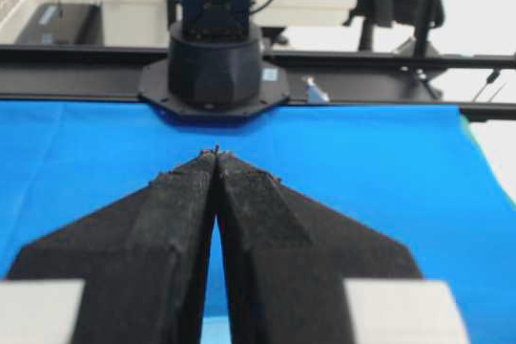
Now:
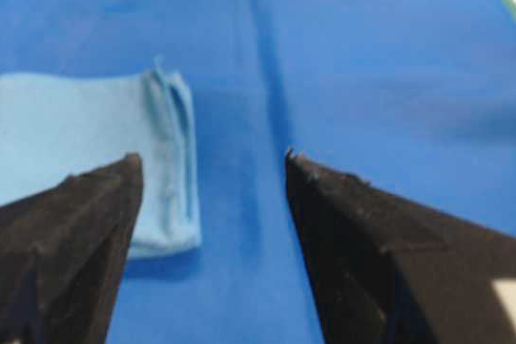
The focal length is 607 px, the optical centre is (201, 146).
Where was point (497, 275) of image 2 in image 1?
on the gripper
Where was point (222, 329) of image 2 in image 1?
out of view
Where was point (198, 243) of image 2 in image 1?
out of view
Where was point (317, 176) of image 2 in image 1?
on the gripper
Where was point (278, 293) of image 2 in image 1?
out of view
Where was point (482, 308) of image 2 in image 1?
on the gripper
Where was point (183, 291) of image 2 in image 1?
out of view
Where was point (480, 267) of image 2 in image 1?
on the gripper
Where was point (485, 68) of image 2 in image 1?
out of view
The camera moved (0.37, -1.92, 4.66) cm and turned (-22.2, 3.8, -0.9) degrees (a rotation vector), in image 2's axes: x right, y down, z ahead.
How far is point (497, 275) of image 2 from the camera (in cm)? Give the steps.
Same point in image 1: it moves with the camera, so can't triangulate
Depth ≈ 8.8 cm
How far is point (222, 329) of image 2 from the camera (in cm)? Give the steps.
Same point in image 1: out of view, so can't triangulate
Depth ≈ 35.8 cm
